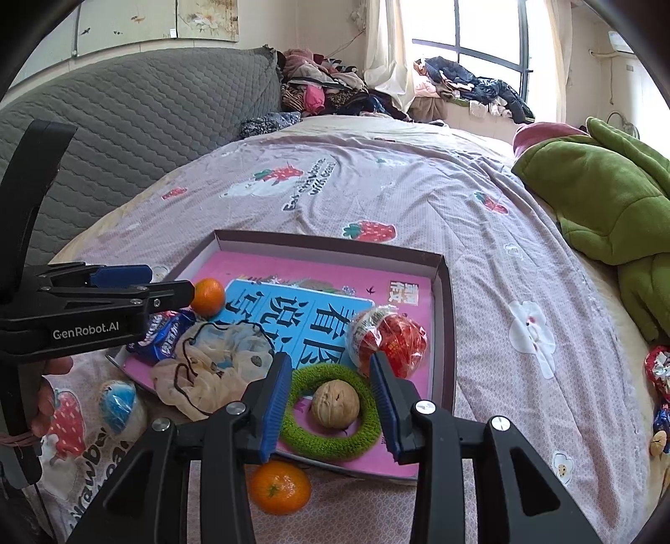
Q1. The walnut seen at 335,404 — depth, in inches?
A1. That's 6.1 inches.

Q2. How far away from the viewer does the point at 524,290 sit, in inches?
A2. The depth is 10.1 inches.

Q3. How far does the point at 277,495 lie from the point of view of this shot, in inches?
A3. About 4.5 inches.

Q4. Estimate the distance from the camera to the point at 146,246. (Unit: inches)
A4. 14.1 inches.

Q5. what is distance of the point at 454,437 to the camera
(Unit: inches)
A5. Its depth is about 2.4 inches.

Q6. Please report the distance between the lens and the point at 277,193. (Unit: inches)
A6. That's 17.8 inches.

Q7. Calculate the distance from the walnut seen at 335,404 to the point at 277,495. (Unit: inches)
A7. Around 2.8 inches.

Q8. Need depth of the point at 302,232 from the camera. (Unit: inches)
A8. Looks like 14.2 inches.

